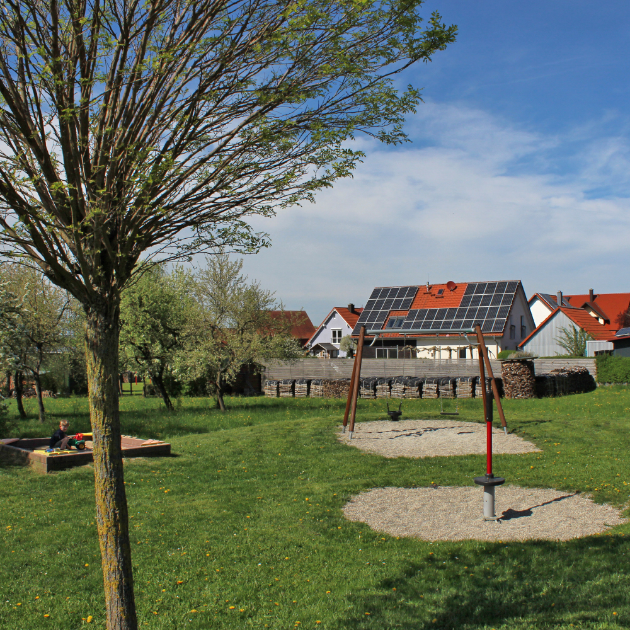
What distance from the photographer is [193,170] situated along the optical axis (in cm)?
373

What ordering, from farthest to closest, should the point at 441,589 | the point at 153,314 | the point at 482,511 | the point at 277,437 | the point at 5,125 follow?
the point at 153,314, the point at 277,437, the point at 482,511, the point at 441,589, the point at 5,125

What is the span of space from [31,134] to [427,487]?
326 inches

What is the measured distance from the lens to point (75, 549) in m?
6.70

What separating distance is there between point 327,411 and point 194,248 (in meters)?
18.9

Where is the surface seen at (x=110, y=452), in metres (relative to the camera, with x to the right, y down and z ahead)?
(-1.22, 0.82, 3.31)

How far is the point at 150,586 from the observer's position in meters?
5.57

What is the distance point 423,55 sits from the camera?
155 inches

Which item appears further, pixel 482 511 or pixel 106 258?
pixel 482 511

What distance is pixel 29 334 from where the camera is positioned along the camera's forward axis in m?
20.9

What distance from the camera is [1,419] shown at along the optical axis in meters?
14.7

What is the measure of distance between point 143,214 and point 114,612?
2.43 metres

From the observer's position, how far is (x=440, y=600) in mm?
5016

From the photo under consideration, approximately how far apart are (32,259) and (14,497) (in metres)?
7.34

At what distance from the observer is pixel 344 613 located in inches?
191

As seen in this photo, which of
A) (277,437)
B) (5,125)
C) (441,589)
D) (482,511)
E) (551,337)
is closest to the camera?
(5,125)

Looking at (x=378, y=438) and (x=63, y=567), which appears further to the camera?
(x=378, y=438)

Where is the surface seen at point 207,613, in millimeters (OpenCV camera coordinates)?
(-962, 2672, 4973)

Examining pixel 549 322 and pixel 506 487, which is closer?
pixel 506 487

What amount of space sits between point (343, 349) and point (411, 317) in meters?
10.5

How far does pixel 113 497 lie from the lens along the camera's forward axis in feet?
10.9

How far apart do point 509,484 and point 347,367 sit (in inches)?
968

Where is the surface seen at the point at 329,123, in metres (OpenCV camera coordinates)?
(0.10, -1.37, 3.96)
